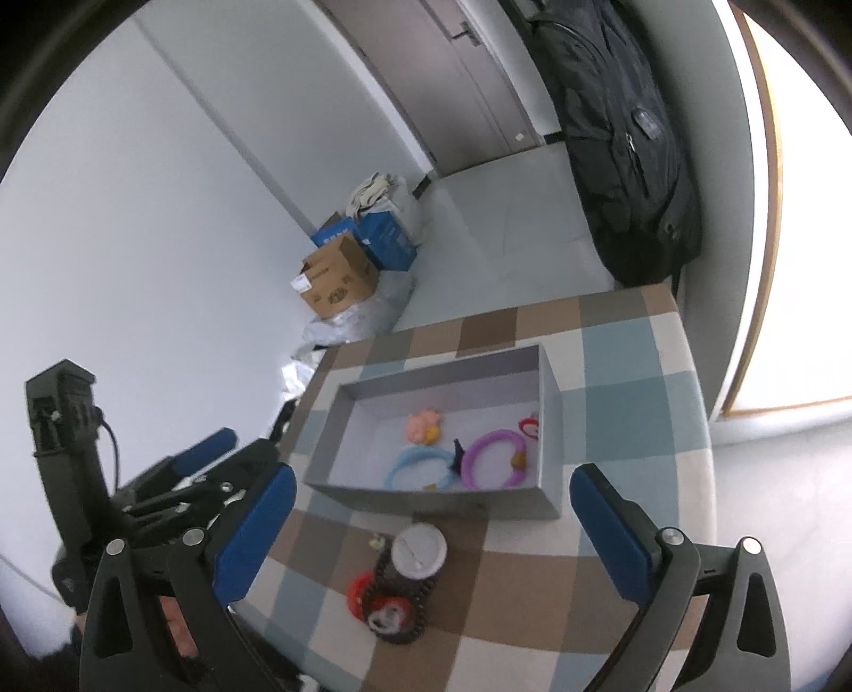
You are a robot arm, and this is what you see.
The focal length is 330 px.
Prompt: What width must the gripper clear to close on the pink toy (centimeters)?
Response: 2.7

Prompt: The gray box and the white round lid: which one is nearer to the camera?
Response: white round lid

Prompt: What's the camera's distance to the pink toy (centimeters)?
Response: 26.3

